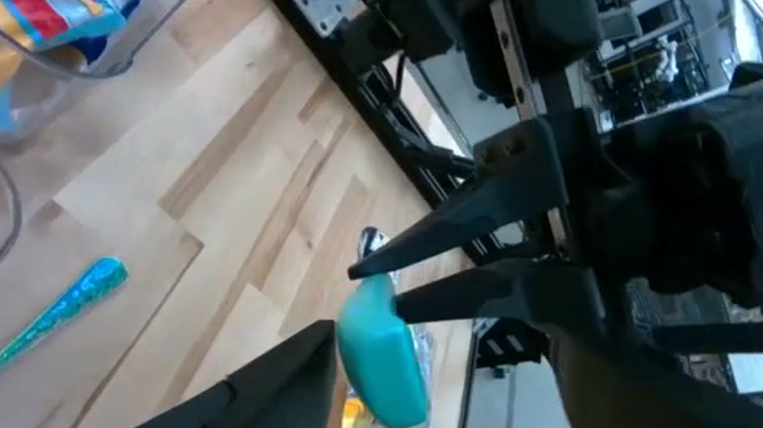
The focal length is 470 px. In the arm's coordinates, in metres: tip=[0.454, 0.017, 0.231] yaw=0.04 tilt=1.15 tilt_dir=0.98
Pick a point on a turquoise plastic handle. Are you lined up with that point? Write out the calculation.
Turquoise plastic handle: at (381, 366)
Going straight down, the gripper lands at: (53, 424)
Error right in the image ≈ -0.008 m (measured parallel to the ground, though from here the point appears right of the landing spot)
Error up in the image ≈ -0.006 m (measured parallel to the ground, though from here the point appears above the landing spot)
Image right, in the arm's axes = (cos(yaw), sin(yaw)) = (cos(0.04), sin(0.04)) = (0.999, 0.040)
Image up, in the arm's axes = (-sin(yaw), cos(yaw)) = (-0.040, 0.999)
Move = error right × image right + error up × image up = -0.008 × (0.999, 0.040) + (-0.006) × (-0.040, 0.999) = (-0.008, -0.006) m
New position = tip + move = (0.454, 0.017) + (-0.008, -0.006) = (0.446, 0.011) m
Distance to move = √((-0.008)² + (-0.006)²) = 0.010 m
Lined up (within 0.02 m)? 0.010 < 0.02, so yes
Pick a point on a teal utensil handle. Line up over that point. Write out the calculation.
Teal utensil handle: at (106, 274)
Going straight down, the gripper lands at: (53, 424)
Error right in the image ≈ -0.001 m
Error up in the image ≈ 0.085 m
Image right, in the arm's axes = (cos(yaw), sin(yaw)) = (cos(0.04), sin(0.04)) = (0.999, 0.040)
Image up, in the arm's axes = (-sin(yaw), cos(yaw)) = (-0.040, 0.999)
Move = error right × image right + error up × image up = -0.001 × (0.999, 0.040) + 0.085 × (-0.040, 0.999) = (-0.004, 0.085) m
New position = tip + move = (0.454, 0.017) + (-0.004, 0.085) = (0.450, 0.102) m
Distance to move = √((-0.004)² + 0.085²) = 0.085 m
Lined up to begin with (within 0.02 m)? 0.085 ≥ 0.02, so no
